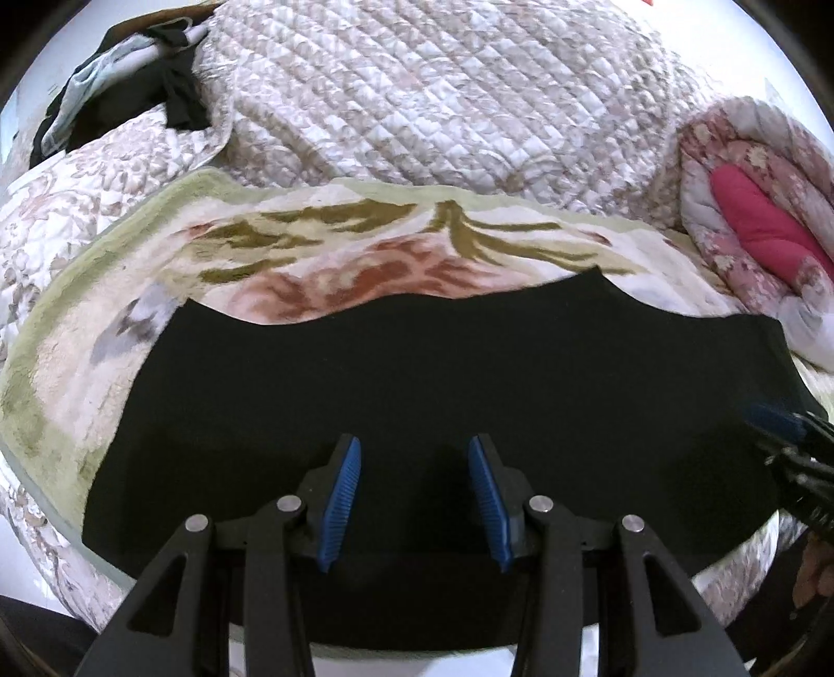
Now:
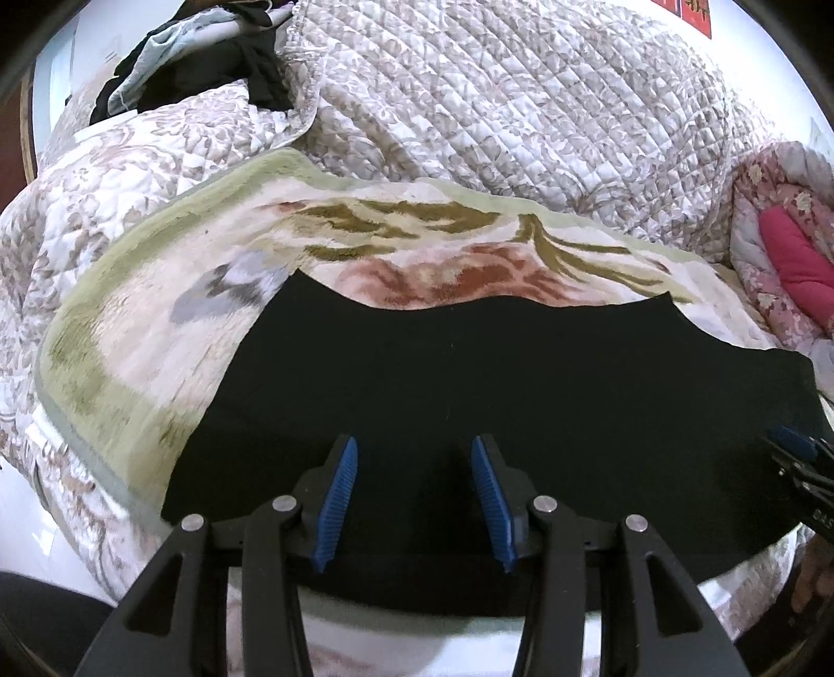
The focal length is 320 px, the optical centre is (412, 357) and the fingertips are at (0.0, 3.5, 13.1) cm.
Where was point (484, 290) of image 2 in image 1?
[376, 291]
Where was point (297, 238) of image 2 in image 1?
[196, 264]
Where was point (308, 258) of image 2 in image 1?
[200, 284]
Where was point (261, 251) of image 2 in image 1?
[163, 282]
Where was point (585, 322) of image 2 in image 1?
[497, 309]
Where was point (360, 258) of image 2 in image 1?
[256, 275]
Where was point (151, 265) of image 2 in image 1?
[75, 309]
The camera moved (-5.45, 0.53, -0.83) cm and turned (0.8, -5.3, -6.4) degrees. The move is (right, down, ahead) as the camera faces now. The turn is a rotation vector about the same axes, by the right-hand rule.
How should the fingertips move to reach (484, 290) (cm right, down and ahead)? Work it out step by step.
Same point in image 1: (376, 291)
Lens distortion: small
With the camera's turn undone = (376, 291) rotated by (-0.8, 5.3, 6.4) degrees = (413, 294)
Shift in x = 413 - 484 = -71 px
Pixels from centre = 413 - 412 = 1 px
Depth = (focal length * move right - pixels from centre * move ahead) / shift = (320 * (-5.45) - 1 * (-0.83)) / (-71) = (-1744 - (-0.83)) / (-71) = -1743.17 / (-71) = 24.6 cm
Right of the camera ≈ 5.7 cm
Down from the camera ≈ -5.3 cm
From the fingertips = (right, down, depth) - fingertips = (5.7, -5.3, 24.6) - (0.0, 3.5, 13.1) = (5.7, -8.8, 11.5) cm
Between the fingers? no
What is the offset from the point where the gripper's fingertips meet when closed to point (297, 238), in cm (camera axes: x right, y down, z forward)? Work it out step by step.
Same point in image 1: (196, 264)
Lens distortion: too large to triangulate
Estimated depth ≈ 23.1 cm
Right of the camera ≈ -9.1 cm
Down from the camera ≈ -9.5 cm
From the fingertips = (right, down, depth) - fingertips = (-9.1, -9.5, 23.1) - (0.0, 3.5, 13.1) = (-9.1, -13.0, 10.0) cm
Between the fingers? no
